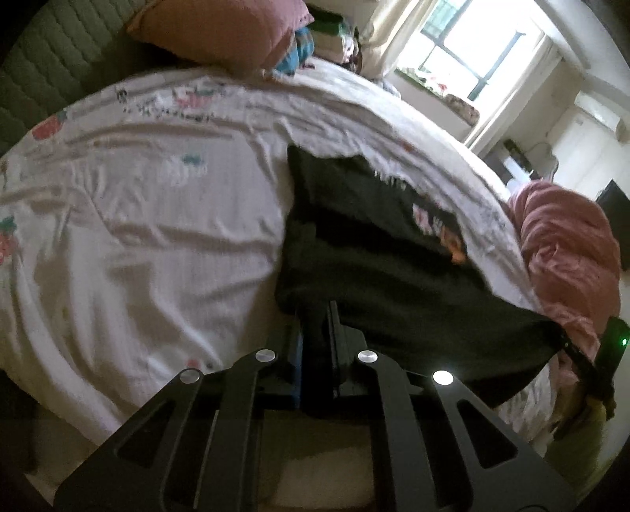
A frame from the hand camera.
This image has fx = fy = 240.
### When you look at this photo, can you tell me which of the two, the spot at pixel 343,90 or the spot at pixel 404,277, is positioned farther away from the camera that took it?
The spot at pixel 343,90.

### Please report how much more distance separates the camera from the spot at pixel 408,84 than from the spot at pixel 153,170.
About 192.4 centimetres.

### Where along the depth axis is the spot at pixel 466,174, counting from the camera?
About 95.4 centimetres.

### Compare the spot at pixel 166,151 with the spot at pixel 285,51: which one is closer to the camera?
The spot at pixel 166,151.

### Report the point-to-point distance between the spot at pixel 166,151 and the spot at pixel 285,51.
About 49.9 centimetres.

